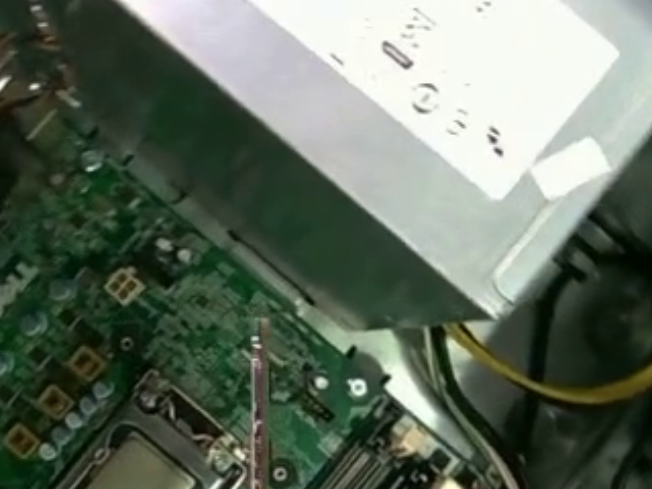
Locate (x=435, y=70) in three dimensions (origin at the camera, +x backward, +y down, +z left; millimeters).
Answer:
(-175, -36, -22)

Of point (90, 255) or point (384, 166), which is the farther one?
point (90, 255)

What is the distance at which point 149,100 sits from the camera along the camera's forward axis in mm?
222

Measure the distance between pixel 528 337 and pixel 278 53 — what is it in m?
0.200

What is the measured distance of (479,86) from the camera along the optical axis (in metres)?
0.176

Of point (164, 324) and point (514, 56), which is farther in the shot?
point (164, 324)

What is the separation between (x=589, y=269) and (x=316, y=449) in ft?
0.431

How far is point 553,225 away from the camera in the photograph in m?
0.175

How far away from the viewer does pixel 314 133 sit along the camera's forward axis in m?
0.169

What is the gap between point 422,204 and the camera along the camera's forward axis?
0.171m

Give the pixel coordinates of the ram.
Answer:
(259,443)

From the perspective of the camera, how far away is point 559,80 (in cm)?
17.9

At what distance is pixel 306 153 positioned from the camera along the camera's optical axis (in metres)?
0.169

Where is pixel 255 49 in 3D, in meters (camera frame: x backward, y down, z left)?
(-0.169, -0.040, 0.015)

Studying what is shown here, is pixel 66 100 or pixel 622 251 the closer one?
pixel 66 100

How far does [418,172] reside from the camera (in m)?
0.172

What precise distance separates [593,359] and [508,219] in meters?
0.183

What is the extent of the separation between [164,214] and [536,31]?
0.543 feet
